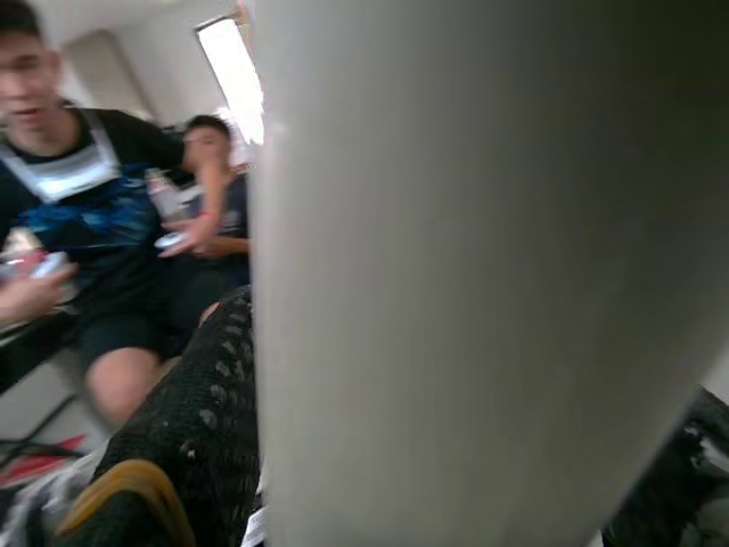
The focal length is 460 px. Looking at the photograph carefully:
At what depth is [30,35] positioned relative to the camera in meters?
0.856

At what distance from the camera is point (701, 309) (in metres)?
0.043

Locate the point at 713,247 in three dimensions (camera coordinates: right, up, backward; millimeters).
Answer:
(31, 2, -40)

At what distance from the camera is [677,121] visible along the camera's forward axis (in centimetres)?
3.5

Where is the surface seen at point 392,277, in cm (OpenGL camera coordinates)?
(0.3, -0.1, -4.8)

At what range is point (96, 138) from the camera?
3.314 ft

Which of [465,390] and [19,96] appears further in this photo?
[19,96]

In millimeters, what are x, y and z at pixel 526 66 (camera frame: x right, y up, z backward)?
(14, 17, -39)

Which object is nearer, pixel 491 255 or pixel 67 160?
pixel 491 255

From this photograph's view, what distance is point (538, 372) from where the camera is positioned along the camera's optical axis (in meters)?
0.047

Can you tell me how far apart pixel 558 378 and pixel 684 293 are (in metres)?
0.014

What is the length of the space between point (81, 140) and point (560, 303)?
3.858 ft

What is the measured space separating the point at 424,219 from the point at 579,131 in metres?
0.016

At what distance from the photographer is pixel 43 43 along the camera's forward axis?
882mm

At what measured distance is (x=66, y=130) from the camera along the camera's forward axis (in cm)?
96.0

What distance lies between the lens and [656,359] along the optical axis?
1.83 inches

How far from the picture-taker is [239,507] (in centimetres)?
6.5

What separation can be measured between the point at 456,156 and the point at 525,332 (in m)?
0.020

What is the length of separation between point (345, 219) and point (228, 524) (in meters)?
0.047

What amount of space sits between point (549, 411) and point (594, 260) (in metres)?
0.018
